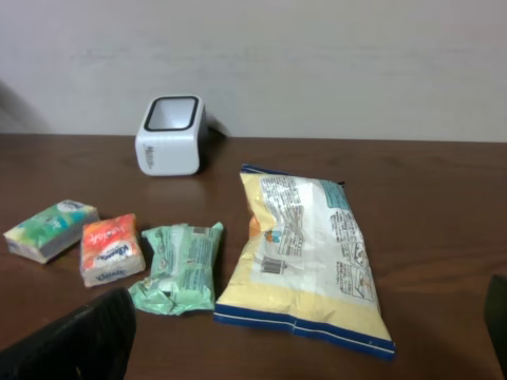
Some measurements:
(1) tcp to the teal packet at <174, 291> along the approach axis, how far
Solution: 0.144 m
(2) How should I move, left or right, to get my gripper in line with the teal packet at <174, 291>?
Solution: left
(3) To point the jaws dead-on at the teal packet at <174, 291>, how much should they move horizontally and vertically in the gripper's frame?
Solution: 0.104 m to the left, then 0.120 m down
